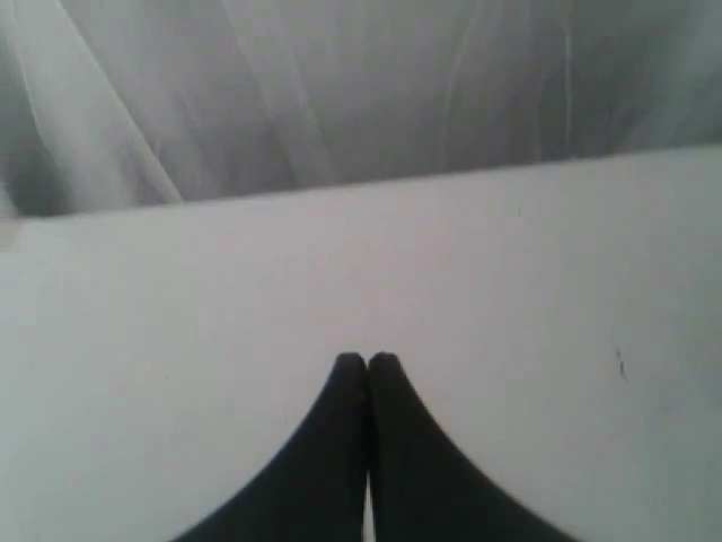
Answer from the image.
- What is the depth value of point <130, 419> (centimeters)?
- 52.2 cm
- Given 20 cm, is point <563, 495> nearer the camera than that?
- No
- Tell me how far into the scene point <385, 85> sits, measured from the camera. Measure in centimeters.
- 68.1 cm
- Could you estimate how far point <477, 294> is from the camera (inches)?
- 20.9 in
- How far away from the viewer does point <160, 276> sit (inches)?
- 26.0 in
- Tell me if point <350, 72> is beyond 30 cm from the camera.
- Yes
